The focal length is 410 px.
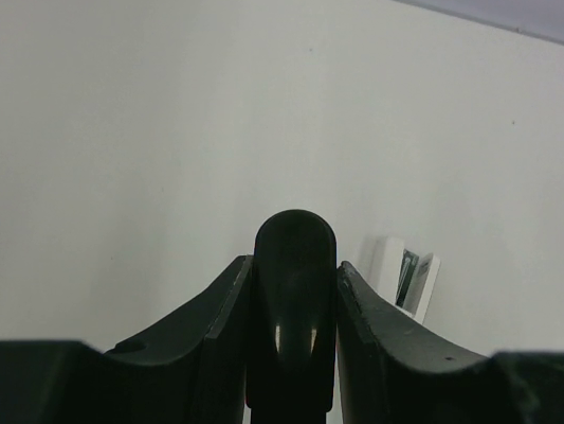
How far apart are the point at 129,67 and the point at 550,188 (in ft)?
1.50

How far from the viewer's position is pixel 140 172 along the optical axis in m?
0.35

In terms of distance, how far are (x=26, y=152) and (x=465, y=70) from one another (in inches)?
18.77

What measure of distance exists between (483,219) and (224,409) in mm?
377

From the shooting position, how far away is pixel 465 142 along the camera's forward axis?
0.45 meters

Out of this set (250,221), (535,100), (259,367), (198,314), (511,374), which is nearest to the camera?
(511,374)

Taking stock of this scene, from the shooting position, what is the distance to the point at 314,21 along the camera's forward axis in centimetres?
48.3

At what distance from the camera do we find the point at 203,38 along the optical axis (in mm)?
437

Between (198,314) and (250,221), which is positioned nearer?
(198,314)

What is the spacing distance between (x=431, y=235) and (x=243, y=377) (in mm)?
301

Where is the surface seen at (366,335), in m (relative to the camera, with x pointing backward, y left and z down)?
(-0.084, -0.017, 0.025)

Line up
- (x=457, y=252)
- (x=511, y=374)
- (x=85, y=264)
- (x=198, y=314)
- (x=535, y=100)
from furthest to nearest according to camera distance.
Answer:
1. (x=535, y=100)
2. (x=457, y=252)
3. (x=85, y=264)
4. (x=198, y=314)
5. (x=511, y=374)

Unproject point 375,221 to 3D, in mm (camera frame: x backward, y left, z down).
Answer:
(-379, -86, 8)

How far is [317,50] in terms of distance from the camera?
463 mm

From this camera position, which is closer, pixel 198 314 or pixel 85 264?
pixel 198 314

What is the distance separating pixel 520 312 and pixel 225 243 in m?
0.27

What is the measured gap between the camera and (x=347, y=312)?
0.10 metres

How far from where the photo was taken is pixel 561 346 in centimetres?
35.9

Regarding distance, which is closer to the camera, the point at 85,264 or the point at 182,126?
the point at 85,264

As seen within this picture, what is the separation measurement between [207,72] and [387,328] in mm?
383

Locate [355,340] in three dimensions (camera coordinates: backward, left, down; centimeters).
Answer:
(-9.4, -1.7, 2.9)

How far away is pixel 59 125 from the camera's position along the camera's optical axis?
1.179ft

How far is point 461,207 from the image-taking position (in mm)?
405
